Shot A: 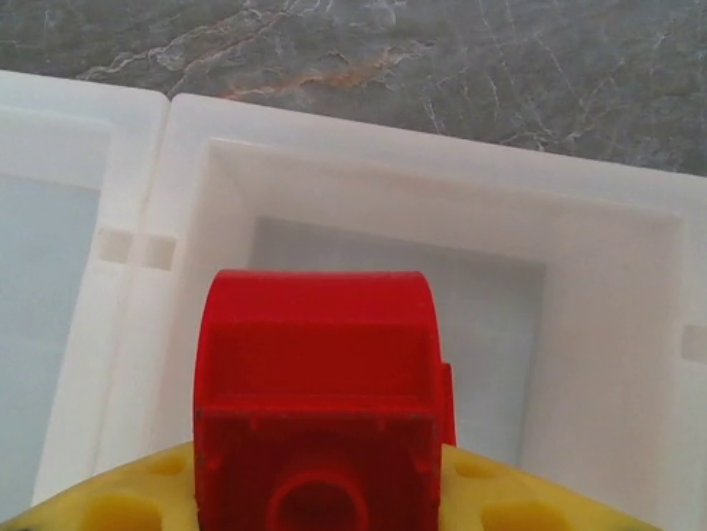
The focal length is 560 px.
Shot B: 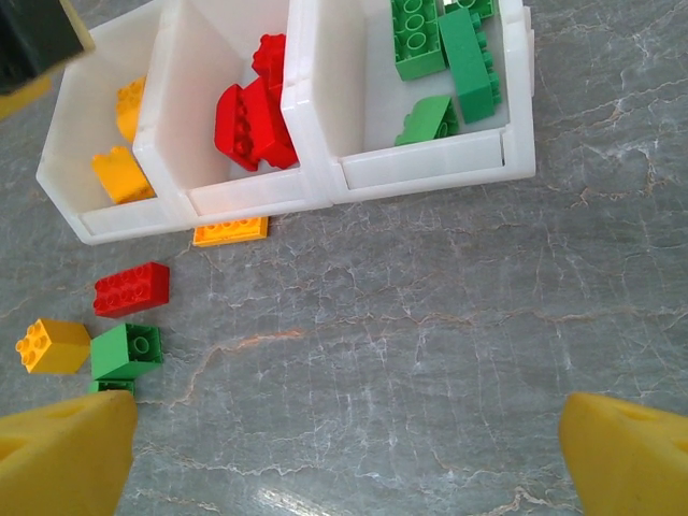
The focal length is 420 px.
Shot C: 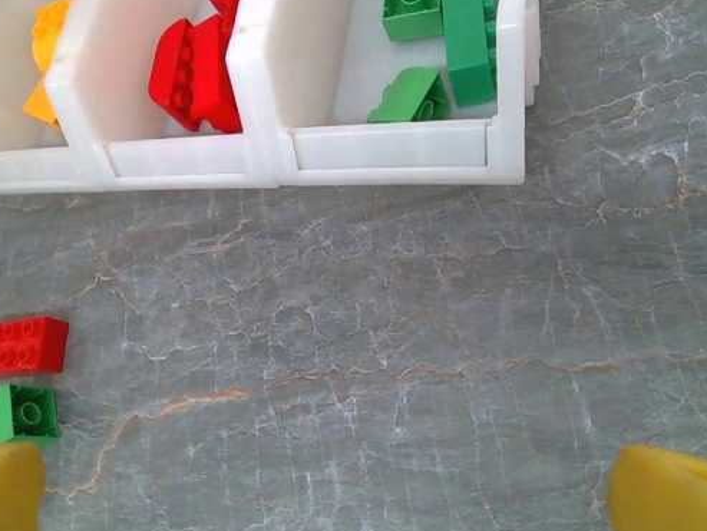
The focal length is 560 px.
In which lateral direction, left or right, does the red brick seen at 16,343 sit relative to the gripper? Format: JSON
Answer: {"estimate": "left"}
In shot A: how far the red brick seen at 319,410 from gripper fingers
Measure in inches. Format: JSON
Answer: {"estimate_in": 1.4}
